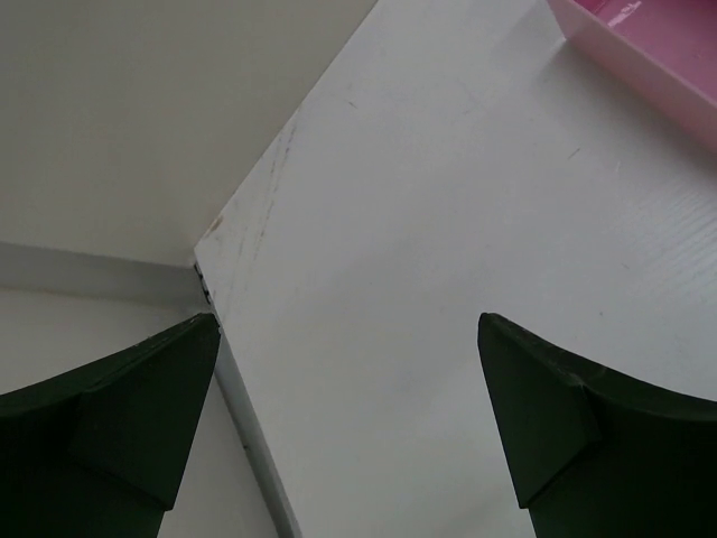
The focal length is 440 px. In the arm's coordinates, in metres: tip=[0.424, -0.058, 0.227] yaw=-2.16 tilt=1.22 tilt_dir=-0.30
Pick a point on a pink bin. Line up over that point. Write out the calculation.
Pink bin: at (658, 44)
Going straight down, the gripper lands at: (536, 349)
Gap right in the image ≈ 0.100 m
Gap up in the image ≈ 0.193 m
Image right, in the arm's axes = (cos(yaw), sin(yaw)) = (cos(-2.16), sin(-2.16)) = (-0.556, -0.831)
Image up, in the arm's axes = (-sin(yaw), cos(yaw)) = (0.831, -0.556)
Move = gap right · image right + gap up · image up = 0.100 · (-0.556, -0.831) + 0.193 · (0.831, -0.556) = (0.105, -0.190) m
Goal = tip + move = (0.424, -0.058) + (0.105, -0.190) = (0.529, -0.248) m
Distance to move = √(0.105² + (-0.190)²) = 0.217 m
Lined up already (within 0.02 m)? 0.217 ≥ 0.02, so no
